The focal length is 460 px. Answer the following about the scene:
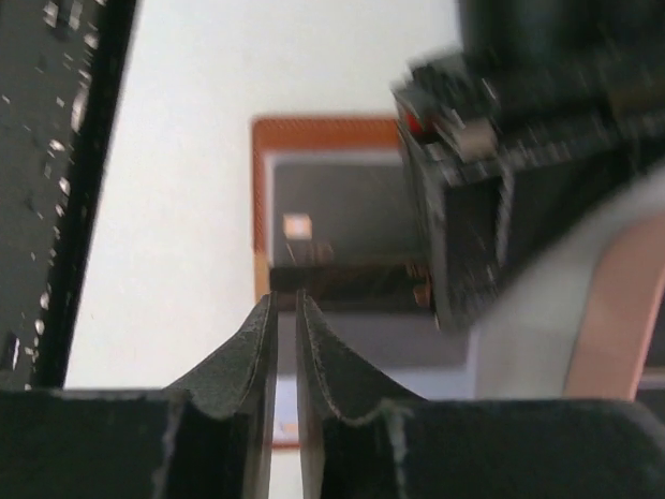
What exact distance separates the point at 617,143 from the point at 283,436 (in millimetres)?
179

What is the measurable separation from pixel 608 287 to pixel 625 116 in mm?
102

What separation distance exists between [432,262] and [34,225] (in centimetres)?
17.1

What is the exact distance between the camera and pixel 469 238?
0.162 metres

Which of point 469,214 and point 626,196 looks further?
point 626,196

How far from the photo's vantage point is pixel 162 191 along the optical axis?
0.200 metres

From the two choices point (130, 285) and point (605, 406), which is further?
point (130, 285)

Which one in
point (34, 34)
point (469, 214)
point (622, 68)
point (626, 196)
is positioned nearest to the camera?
point (622, 68)

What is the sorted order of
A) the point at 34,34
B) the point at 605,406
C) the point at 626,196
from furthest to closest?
the point at 626,196
the point at 34,34
the point at 605,406

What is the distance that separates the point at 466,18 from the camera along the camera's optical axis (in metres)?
0.146

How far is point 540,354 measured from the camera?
234mm

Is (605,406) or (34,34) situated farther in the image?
(34,34)

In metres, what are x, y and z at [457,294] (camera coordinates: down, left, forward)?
(0.017, -0.046, 0.179)

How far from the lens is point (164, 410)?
3.2 cm

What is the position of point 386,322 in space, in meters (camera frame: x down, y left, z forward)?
(0.031, -0.023, 0.201)

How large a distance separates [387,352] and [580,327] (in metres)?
0.094

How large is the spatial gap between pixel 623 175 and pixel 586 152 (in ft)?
0.062

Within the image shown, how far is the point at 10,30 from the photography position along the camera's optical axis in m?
0.180

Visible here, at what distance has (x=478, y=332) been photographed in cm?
22.8

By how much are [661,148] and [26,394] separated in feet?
0.555

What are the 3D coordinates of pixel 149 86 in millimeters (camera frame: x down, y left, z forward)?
(-70, 79, 193)

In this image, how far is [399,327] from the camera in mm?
203

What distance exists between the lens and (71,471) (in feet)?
0.094
